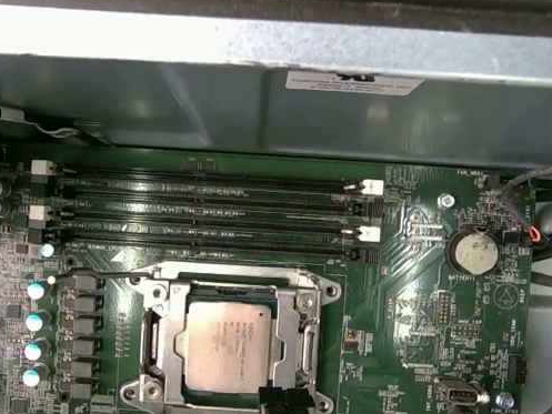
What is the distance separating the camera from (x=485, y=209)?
0.708ft

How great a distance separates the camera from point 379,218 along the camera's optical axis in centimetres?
20.4

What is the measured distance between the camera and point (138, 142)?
0.677 feet

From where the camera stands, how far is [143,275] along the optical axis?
0.20 metres

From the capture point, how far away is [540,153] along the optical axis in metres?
0.18

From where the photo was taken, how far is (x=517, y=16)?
0.06 metres

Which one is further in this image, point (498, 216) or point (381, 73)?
point (498, 216)

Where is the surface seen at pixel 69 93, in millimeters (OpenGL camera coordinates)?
(-66, 36, -137)

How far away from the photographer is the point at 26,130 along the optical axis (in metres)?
0.18

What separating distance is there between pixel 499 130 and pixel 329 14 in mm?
104

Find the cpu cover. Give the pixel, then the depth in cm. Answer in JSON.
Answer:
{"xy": [298, 337], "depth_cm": 20.3}

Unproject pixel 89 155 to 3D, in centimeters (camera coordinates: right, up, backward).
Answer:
(-8.9, 2.4, -20.5)

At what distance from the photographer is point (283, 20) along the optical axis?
2.45 inches

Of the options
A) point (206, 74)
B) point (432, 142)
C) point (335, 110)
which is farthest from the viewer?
point (432, 142)

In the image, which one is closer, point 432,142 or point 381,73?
point 381,73

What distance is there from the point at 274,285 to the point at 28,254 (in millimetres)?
119

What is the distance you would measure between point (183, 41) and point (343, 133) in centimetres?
11.1

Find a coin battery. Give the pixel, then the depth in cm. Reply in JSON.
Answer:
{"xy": [472, 250], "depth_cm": 20.9}

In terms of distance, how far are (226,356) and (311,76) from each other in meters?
0.14
